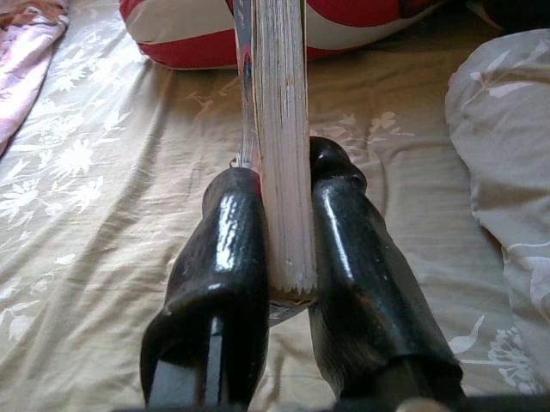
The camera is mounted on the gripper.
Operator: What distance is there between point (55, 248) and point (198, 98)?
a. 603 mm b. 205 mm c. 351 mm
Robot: c
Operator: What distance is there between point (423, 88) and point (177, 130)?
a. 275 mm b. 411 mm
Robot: b
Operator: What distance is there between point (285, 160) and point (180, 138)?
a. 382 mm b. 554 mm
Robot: b
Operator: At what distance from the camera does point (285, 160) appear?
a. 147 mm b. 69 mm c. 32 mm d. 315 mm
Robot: b
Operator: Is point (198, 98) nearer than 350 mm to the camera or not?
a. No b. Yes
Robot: a
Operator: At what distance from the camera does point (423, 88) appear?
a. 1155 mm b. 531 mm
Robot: b
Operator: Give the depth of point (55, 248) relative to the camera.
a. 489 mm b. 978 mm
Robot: a
